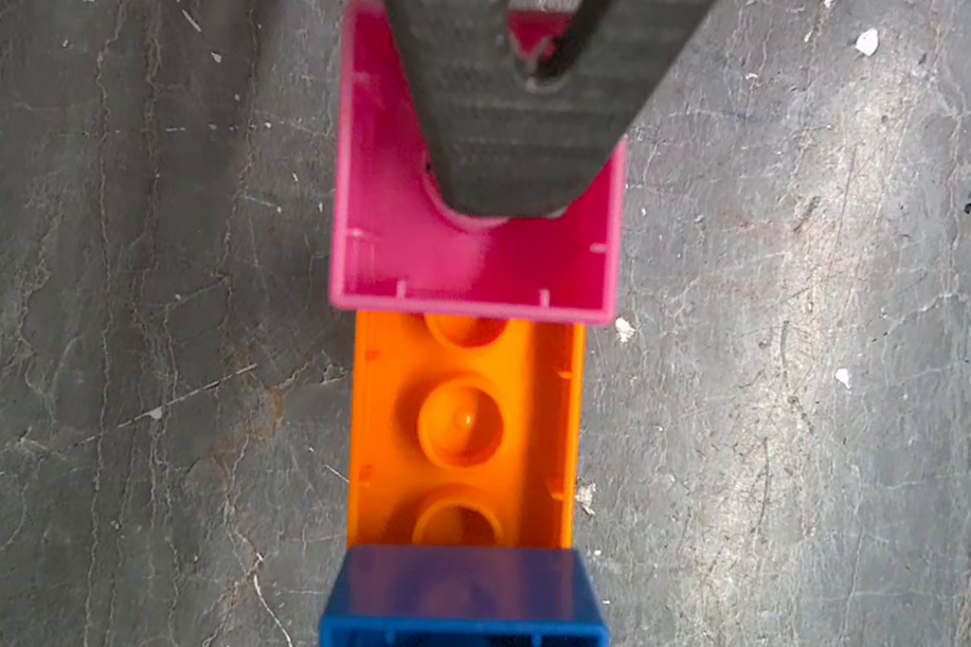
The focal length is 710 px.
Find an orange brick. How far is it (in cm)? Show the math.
Pixel: (461, 387)
Endpoints: (352, 427), (576, 438)
Span in pixels = √((576 − 352)² + (438 − 427)²) = 224 px
Actual span ≈ 3.1 cm
Distance from the camera = focal length × actual span ÷ span in pixels = 710 × 3.1 ÷ 224 = 9.8 cm
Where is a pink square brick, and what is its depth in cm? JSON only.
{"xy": [426, 259], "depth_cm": 8.8}
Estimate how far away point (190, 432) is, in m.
0.231
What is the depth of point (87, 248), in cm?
22.7
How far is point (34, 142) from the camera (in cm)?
22.5
